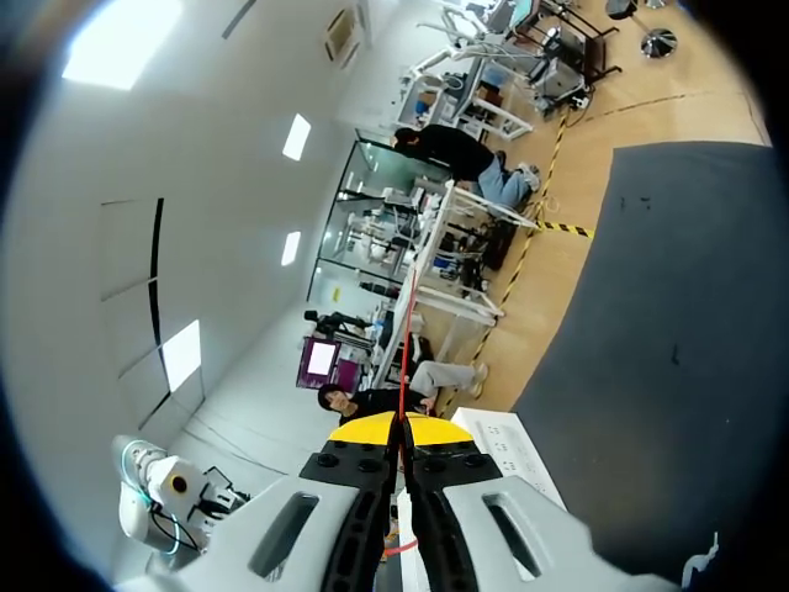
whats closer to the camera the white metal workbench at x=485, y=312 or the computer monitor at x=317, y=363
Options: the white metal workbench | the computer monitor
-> the white metal workbench
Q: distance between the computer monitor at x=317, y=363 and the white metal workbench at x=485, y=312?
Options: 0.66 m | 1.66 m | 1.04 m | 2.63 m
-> 1.66 m
